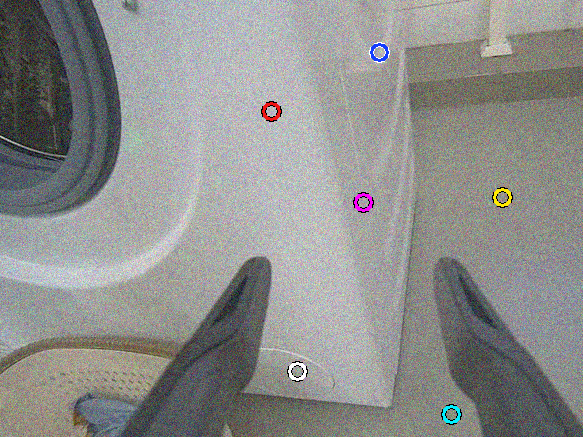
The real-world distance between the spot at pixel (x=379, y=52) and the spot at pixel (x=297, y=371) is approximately three hundred eleven millimetres.
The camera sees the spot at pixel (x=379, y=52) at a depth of three hundred sixty millimetres.
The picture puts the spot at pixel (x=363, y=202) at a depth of two hundred ninety-one millimetres.
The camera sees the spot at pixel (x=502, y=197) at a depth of six hundred forty-five millimetres.
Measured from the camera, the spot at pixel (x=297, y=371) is four hundred twelve millimetres away.
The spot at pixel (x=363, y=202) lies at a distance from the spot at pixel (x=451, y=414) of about two hundred seventy-seven millimetres.
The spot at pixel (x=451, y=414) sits four hundred twenty-two millimetres from the camera.
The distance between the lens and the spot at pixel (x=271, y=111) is two hundred twenty millimetres.
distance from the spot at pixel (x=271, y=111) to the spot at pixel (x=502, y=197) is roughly five hundred fifty-three millimetres
